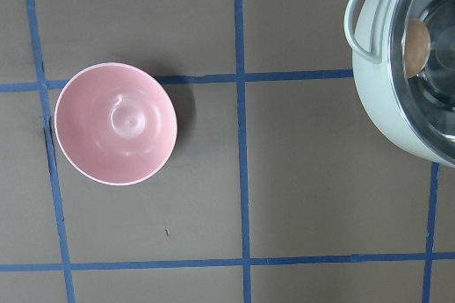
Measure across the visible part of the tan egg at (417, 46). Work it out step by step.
Physical size ≈ 5.3 cm
Opposite edges: (417, 19), (417, 74)
Size in the image = 74 − 19 = 55 px
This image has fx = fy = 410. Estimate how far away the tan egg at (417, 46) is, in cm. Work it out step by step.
Distance = focal length × physical size ÷ size in the image = 410 × 5.3 ÷ 55 = 39.5 cm
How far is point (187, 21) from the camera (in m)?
0.474
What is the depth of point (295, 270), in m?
0.542
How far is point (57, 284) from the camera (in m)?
0.551
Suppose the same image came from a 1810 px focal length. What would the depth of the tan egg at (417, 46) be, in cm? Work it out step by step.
Distance = focal length × physical size ÷ size in the image = 1810 × 5.3 ÷ 55 = 174.4 cm
